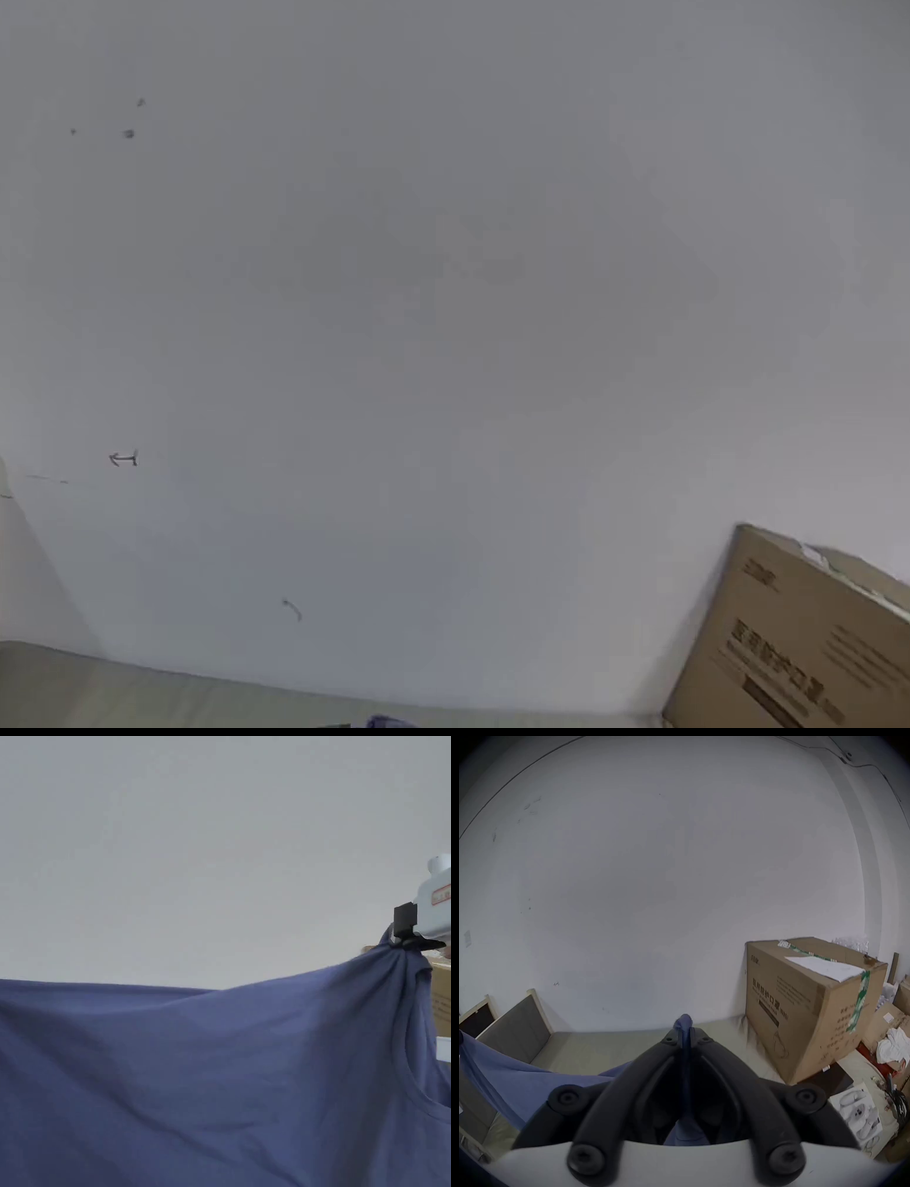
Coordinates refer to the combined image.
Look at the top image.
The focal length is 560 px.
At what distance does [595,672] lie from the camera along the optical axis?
3.495ft

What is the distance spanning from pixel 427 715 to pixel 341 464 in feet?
1.718

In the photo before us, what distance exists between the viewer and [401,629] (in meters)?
0.946

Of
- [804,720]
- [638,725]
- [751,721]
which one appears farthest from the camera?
[638,725]

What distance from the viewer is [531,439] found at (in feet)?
3.251

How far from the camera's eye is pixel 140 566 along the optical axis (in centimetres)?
82.0

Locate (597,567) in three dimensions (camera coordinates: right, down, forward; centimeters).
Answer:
(29.2, 38.9, 104.3)

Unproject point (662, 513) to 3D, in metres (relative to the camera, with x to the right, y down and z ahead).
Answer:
(0.431, 0.284, 1.076)

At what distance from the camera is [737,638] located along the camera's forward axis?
1034mm

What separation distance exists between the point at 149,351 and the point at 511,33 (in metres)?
0.852

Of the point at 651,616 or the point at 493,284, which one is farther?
the point at 651,616

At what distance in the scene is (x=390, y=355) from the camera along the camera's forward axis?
91.9 centimetres

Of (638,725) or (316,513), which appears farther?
(638,725)

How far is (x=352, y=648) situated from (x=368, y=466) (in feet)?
1.151

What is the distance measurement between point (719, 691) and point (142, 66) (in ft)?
5.450

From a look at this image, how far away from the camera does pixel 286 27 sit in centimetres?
85.2

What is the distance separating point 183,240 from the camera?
82.6 centimetres

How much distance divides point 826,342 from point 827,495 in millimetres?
376

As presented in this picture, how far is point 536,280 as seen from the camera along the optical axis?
0.979 metres

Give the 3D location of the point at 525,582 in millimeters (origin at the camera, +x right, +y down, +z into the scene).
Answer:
(142, 407, 1005)

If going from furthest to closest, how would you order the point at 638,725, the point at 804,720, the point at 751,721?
1. the point at 638,725
2. the point at 751,721
3. the point at 804,720

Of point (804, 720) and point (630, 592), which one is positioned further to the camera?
point (630, 592)

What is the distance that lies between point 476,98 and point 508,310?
380 mm
